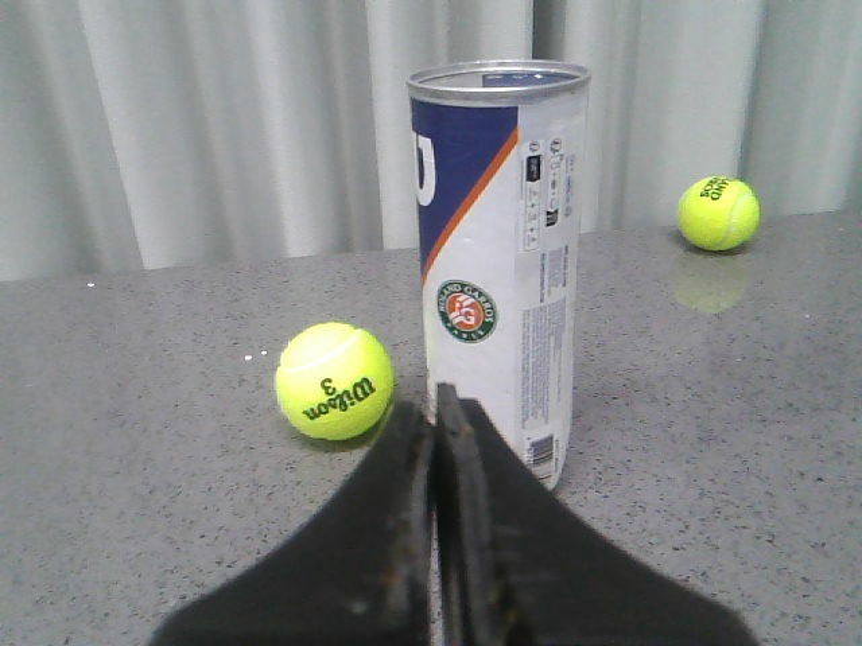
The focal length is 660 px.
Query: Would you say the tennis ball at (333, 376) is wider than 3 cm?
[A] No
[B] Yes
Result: [B] Yes
